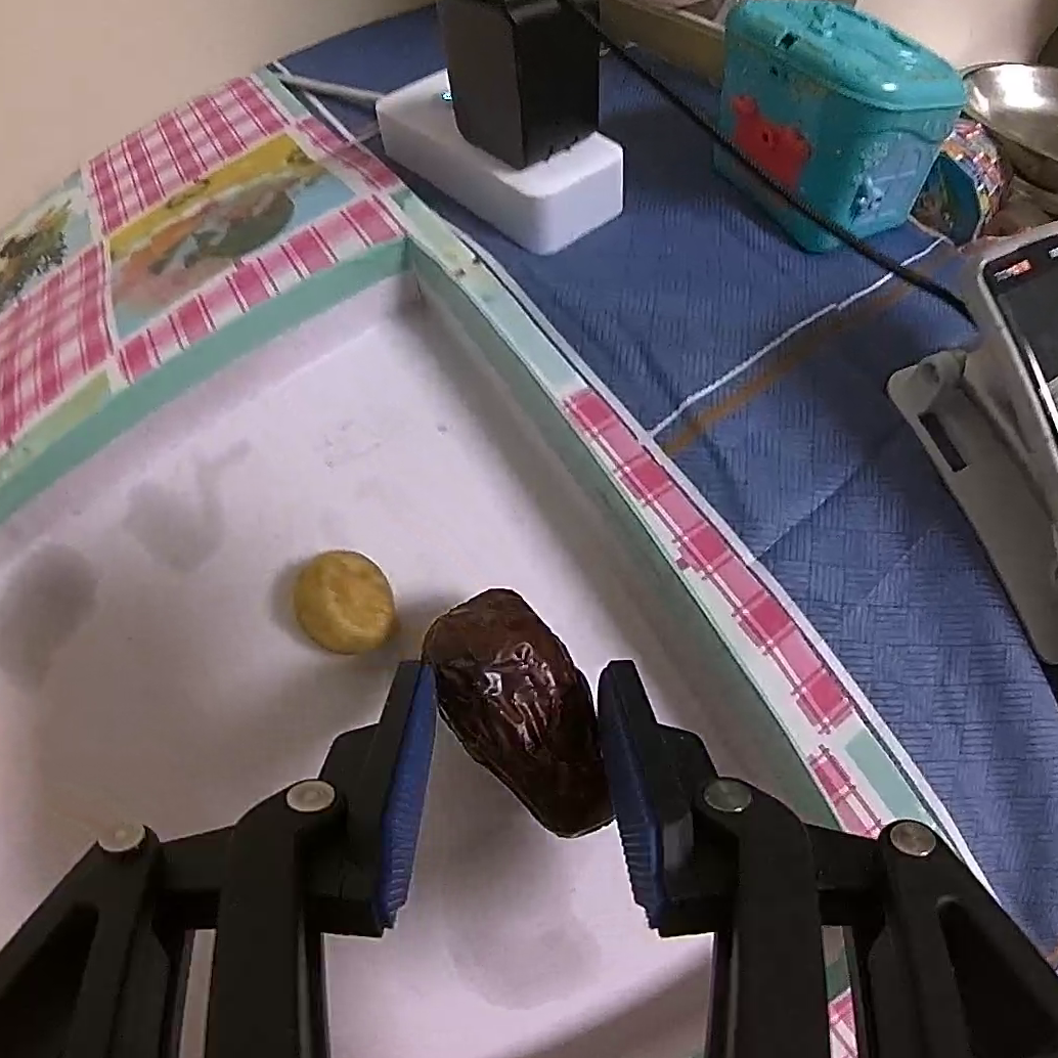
- Between the small yellowish fruit at [345, 601] and the dark brown wrinkled fruit at [524, 721], which has the larger pixel column number, counting from the image's left edge: the small yellowish fruit at [345, 601] or the dark brown wrinkled fruit at [524, 721]?
- The dark brown wrinkled fruit
- If a cloth were dragged sideways across the view toward the right, which would be the final one it met, the small yellowish fruit at [345, 601] or the dark brown wrinkled fruit at [524, 721]?
- The dark brown wrinkled fruit
- Which way should a virtual pan shift the view, right or left, so that the stand at [1004, 515] drifts toward the centre?
- Right
